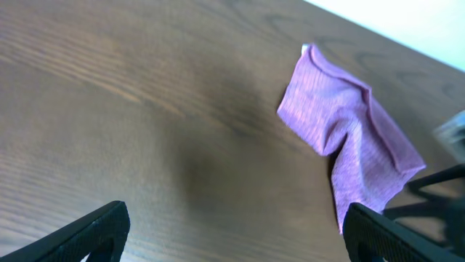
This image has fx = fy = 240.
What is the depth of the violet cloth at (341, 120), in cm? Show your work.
True span ≈ 29.4 cm
Edge pixels: (304, 51), (386, 204)
Span in the image = sqrt((386 - 304)^2 + (204 - 51)^2) = 174 px
Distance = focal length * true span / span in the image = 240 * 29.4 / 174 = 40.6 cm
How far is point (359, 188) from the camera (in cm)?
35.8
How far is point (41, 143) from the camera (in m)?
0.27
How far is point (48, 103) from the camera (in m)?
0.28
